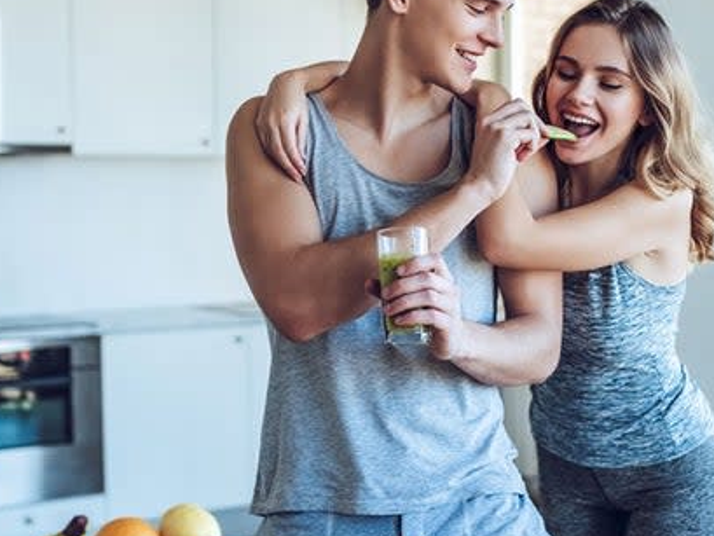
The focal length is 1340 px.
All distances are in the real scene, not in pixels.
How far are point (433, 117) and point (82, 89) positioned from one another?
385cm

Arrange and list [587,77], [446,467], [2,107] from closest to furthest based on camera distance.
[446,467] → [587,77] → [2,107]

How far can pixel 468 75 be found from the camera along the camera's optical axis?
184 centimetres

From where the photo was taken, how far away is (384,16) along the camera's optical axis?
187cm

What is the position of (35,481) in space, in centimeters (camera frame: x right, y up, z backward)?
(-124, -83, -528)

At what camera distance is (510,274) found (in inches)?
75.5

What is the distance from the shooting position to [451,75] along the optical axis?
1818mm

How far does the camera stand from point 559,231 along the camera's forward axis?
2009 millimetres

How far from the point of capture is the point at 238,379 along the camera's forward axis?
5632 millimetres

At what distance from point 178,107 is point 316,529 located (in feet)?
13.8

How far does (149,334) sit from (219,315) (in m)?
0.46

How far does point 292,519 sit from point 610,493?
75cm

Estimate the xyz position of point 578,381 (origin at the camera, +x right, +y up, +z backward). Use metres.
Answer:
(0.38, -0.19, -2.26)

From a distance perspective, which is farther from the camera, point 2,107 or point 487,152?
point 2,107

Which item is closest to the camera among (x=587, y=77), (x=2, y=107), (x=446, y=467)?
(x=446, y=467)

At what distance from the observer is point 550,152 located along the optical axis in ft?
7.60

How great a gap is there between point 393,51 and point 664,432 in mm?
860

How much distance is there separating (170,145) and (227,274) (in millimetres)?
831

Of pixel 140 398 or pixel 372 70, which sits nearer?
pixel 372 70

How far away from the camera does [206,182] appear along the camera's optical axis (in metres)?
6.27

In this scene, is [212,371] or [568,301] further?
[212,371]

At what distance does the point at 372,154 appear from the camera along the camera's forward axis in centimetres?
189

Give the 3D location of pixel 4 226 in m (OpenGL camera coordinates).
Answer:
(-1.49, 0.18, -5.78)
